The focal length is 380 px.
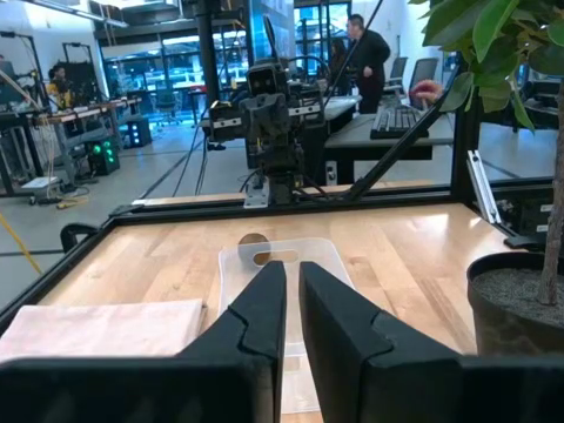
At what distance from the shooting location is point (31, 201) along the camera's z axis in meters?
3.626

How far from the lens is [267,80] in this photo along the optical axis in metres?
0.605

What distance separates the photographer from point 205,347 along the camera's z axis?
6.0 centimetres

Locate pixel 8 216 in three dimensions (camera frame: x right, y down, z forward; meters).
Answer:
(-2.465, 0.046, 3.266)

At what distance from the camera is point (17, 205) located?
3.583m

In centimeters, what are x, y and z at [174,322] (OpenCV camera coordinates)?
(-12.3, 12.7, 42.8)

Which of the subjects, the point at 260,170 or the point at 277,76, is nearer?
the point at 277,76

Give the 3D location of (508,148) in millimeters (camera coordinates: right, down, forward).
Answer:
(2082, -580, 3621)

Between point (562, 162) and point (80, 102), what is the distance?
4745 mm

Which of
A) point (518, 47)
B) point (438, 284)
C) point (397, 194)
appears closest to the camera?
point (518, 47)

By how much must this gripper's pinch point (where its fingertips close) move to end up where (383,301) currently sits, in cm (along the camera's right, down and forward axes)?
(12.2, 9.1, 36.9)

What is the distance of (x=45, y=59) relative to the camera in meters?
4.416

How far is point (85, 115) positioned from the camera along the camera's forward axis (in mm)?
3829

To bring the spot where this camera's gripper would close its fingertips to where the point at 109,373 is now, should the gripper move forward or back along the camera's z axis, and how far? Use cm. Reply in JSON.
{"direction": "back", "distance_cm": 7.6}

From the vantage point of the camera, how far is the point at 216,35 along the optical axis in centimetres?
124.5

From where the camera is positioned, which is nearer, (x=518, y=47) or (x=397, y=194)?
(x=518, y=47)

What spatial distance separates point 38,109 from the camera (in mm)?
3572

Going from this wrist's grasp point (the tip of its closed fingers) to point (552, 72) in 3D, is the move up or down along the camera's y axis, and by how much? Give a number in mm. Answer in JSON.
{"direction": "up", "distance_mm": 107}

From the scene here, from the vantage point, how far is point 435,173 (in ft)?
3.283

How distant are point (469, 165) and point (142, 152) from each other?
5.270m

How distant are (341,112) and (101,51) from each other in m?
4.574

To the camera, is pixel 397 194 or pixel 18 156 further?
pixel 18 156

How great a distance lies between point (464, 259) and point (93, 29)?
5.709m

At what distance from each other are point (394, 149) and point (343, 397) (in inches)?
28.30

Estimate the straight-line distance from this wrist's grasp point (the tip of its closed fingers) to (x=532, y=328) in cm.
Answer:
25.2

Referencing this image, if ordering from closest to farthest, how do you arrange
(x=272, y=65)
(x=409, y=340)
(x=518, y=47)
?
(x=409, y=340), (x=518, y=47), (x=272, y=65)

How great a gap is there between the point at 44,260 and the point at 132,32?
3.397 m
